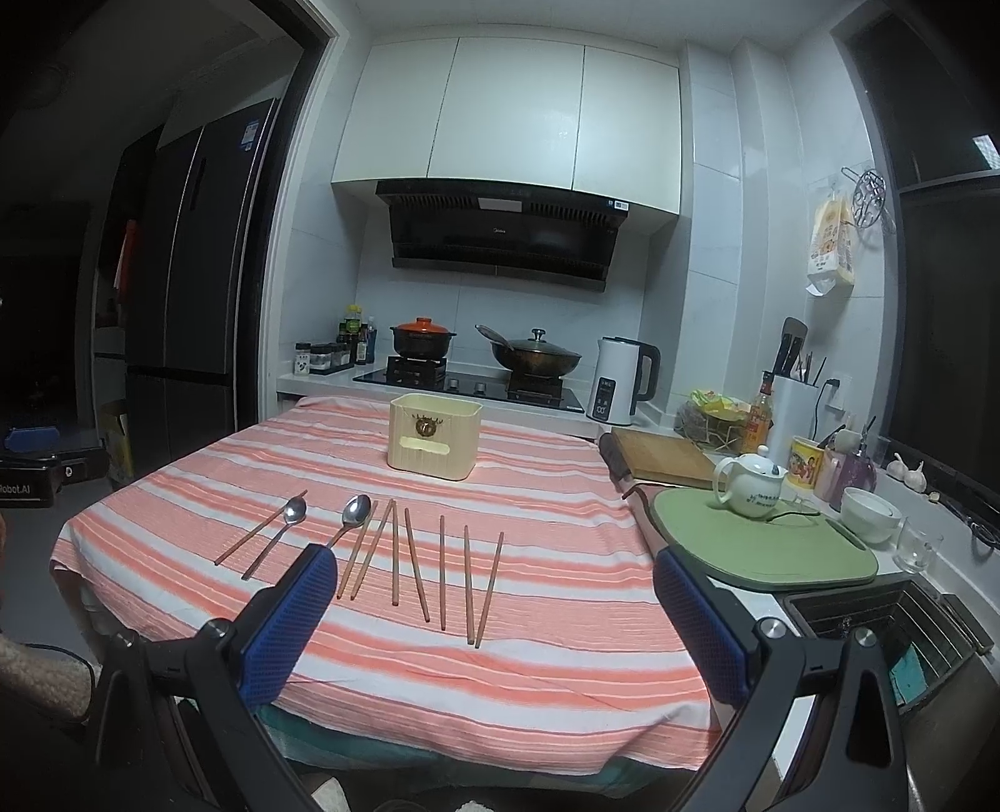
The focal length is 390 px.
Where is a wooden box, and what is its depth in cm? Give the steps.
Position in the image: (432, 432)
Edge pixels: (389, 429), (478, 442)
Size in the image = sqrt((478 - 389)**2 + (442 - 429)**2) = 90 px
Physical size ~ 16.8 cm
Distance = focal length * physical size / size in the image = 390 * 16.8 / 90 = 72.8 cm
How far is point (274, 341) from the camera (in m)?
1.067
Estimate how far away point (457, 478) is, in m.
0.709
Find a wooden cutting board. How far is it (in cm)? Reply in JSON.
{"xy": [657, 458], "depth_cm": 73.3}
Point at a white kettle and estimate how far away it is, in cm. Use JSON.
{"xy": [616, 393], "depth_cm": 103.5}
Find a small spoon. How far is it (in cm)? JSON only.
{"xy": [293, 514], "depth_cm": 48.1}
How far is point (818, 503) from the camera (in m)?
0.614
